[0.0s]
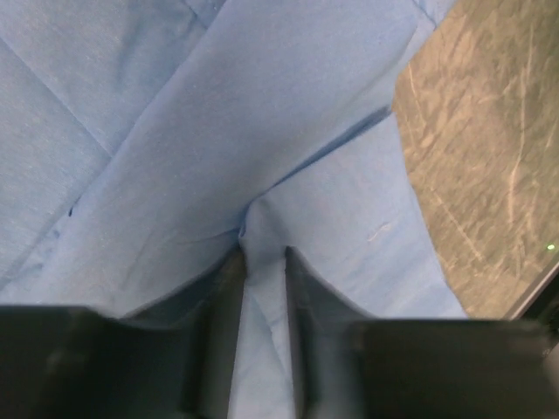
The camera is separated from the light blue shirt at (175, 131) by 11.8 cm.
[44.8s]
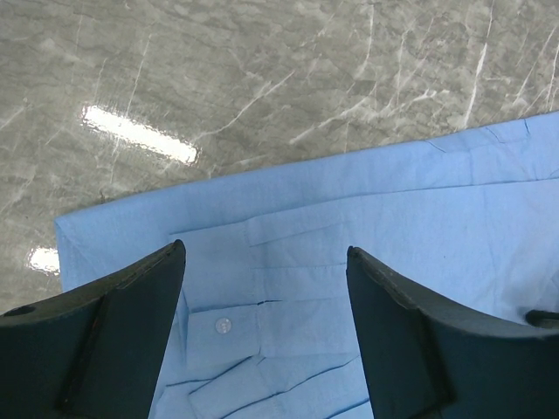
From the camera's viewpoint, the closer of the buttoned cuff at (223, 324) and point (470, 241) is the buttoned cuff at (223, 324).
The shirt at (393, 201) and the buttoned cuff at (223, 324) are 18.2 cm apart.
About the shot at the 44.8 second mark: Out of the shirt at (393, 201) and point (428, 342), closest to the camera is point (428, 342).
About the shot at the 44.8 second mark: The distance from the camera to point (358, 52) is 29.0 cm.
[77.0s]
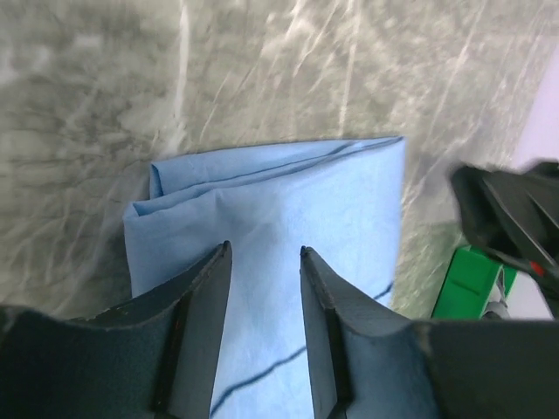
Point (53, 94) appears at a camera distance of 10.4 cm.
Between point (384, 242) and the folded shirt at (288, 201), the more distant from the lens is point (384, 242).
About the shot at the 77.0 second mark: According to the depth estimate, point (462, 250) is 49.5 cm from the camera.
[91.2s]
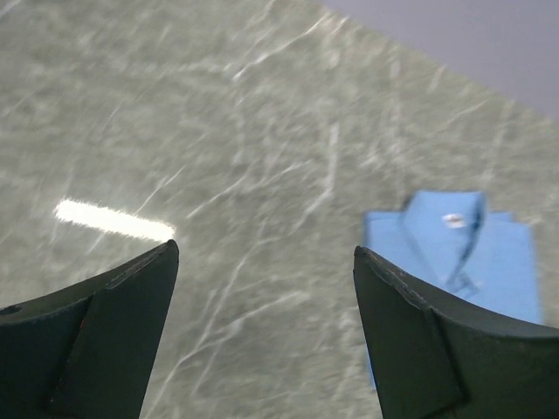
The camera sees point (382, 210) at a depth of 45.9 cm.
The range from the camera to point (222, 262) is 38.0 cm.
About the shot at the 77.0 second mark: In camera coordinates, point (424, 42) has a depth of 24.9 cm.
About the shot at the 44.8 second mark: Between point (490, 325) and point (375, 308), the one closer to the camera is point (490, 325).
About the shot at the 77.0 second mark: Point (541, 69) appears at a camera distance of 52.2 cm.
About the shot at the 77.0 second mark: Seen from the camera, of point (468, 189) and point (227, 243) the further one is point (468, 189).
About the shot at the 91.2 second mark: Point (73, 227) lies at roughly 33.7 cm from the camera.
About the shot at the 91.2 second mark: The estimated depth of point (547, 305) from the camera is 54.0 cm.
